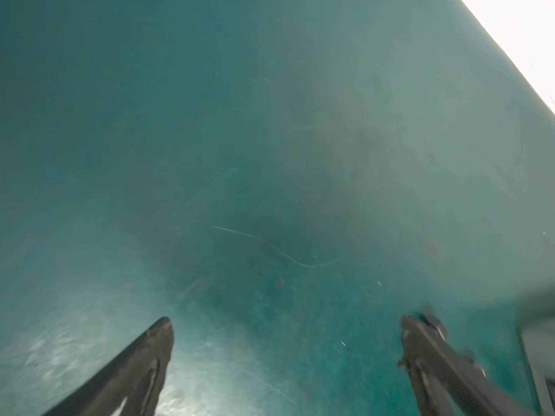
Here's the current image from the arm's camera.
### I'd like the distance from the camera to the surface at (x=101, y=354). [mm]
149 mm.

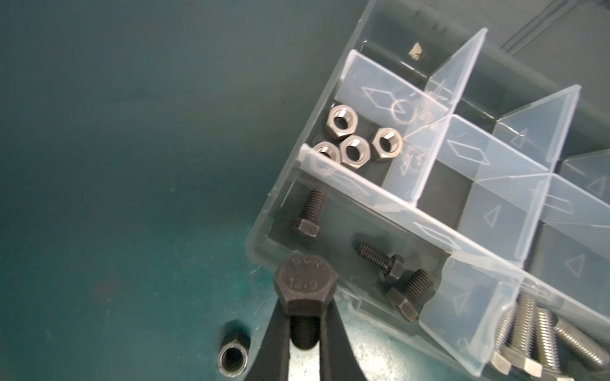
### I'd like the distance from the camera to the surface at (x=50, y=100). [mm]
168 mm.

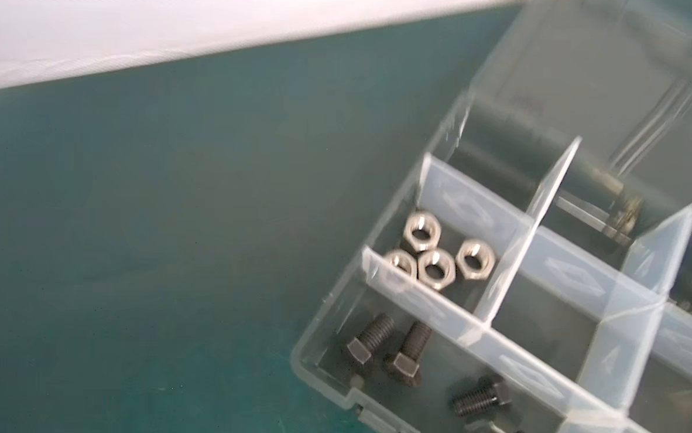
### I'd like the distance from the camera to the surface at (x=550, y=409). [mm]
215 mm.

